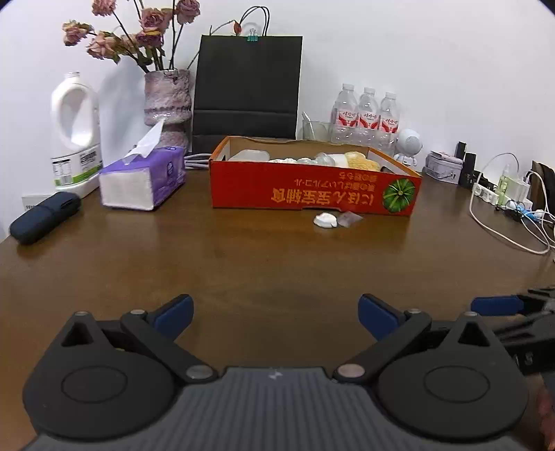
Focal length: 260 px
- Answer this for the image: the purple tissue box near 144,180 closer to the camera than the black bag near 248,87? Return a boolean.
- True
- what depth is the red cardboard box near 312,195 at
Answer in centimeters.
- 36.4 cm.
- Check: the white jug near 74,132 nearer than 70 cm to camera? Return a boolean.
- True
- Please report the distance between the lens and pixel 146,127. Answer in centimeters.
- 68.1 cm.
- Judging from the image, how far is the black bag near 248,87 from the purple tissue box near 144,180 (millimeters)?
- 365 mm.
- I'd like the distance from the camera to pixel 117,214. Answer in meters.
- 0.331 m.
